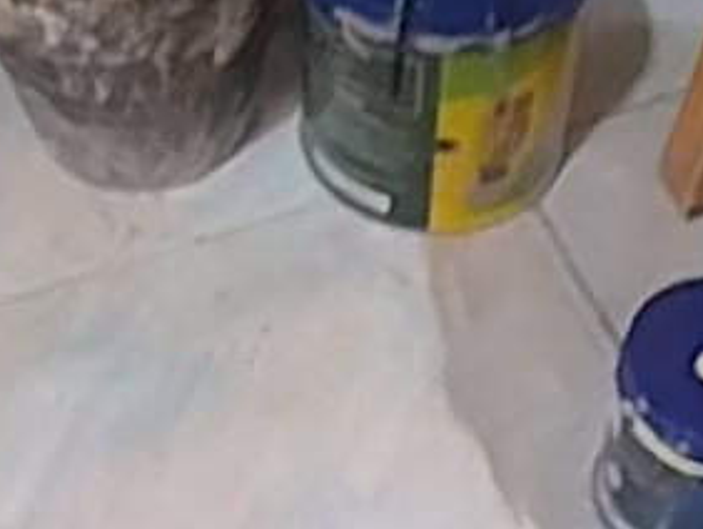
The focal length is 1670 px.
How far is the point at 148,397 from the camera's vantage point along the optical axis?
999 mm

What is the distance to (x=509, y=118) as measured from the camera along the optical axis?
98.6cm

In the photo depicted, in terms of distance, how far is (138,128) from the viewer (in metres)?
1.009

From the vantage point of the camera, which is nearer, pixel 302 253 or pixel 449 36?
pixel 449 36

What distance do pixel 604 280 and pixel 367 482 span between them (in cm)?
19.6

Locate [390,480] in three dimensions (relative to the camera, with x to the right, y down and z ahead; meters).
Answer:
(0.021, 0.122, 0.970)

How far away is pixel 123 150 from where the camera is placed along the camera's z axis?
1.028 m

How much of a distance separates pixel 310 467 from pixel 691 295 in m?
0.246

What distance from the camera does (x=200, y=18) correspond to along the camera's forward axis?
0.927m

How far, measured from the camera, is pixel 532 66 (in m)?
0.966

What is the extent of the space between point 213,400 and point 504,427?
0.171 meters

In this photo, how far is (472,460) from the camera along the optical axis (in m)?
0.973

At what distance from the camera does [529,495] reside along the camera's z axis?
959 millimetres

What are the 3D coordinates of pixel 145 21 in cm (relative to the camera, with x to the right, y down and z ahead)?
(-11.3, -13.4, 91.1)

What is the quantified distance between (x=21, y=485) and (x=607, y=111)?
454 mm

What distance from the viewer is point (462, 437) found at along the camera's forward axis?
0.981m

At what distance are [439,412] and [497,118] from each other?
0.175 m

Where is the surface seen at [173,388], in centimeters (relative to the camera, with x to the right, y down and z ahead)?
(-10.7, 7.4, 100.3)

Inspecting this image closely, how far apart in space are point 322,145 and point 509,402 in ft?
0.685

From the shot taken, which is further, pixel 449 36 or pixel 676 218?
pixel 676 218
